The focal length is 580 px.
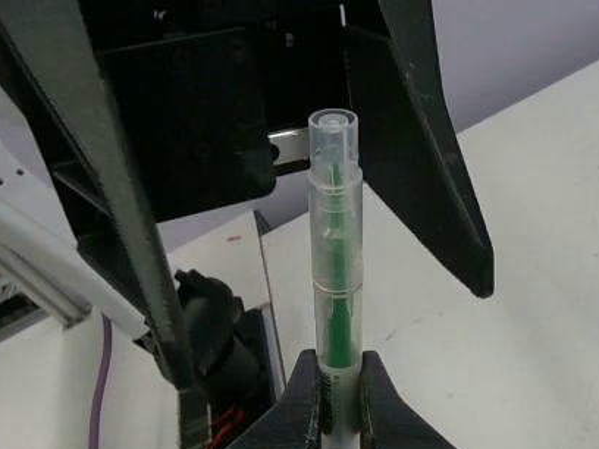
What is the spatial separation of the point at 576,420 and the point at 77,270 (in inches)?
16.28

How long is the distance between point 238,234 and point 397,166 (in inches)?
26.01

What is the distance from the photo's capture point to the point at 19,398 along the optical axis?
77.3 cm

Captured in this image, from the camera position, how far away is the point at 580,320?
1.543ft

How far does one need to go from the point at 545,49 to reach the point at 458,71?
0.391ft

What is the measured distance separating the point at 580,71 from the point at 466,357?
43.4 cm

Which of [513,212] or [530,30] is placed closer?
[513,212]

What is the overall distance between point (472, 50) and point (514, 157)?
0.164 meters

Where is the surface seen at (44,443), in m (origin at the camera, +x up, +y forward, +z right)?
(-0.259, 0.684, -0.300)

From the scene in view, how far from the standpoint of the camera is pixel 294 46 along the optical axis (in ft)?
0.560

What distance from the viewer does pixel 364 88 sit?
157 mm

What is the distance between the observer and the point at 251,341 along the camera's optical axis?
618mm

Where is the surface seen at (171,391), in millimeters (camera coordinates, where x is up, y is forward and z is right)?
(-187, 646, -143)

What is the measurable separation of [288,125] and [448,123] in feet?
0.211

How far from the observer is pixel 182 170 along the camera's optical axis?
0.173 metres

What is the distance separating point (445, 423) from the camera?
0.463 meters

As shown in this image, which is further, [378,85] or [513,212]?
[513,212]

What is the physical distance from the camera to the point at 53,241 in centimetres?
47.7

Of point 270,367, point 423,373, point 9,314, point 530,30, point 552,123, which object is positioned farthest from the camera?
point 9,314

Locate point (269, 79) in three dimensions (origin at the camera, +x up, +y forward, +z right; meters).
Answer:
(0.042, 0.175, -0.008)

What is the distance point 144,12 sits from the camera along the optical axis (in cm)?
16.0

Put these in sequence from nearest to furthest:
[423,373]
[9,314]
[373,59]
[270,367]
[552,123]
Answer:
[373,59]
[423,373]
[270,367]
[552,123]
[9,314]

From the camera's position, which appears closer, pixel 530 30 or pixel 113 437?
pixel 113 437
